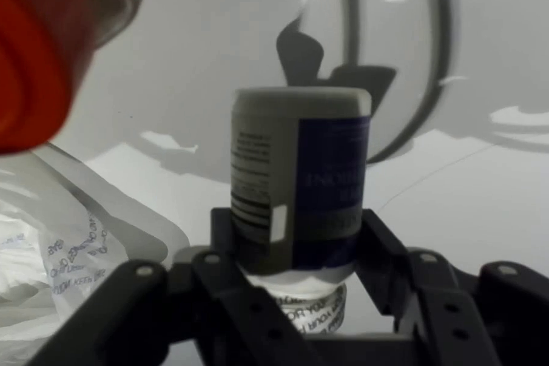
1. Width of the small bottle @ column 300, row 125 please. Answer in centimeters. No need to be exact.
Best guess: 4 cm.
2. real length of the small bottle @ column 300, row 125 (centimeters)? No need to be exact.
I make the small bottle @ column 300, row 125 about 7 cm.
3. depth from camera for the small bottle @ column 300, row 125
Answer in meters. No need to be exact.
Roughly 0.13 m.
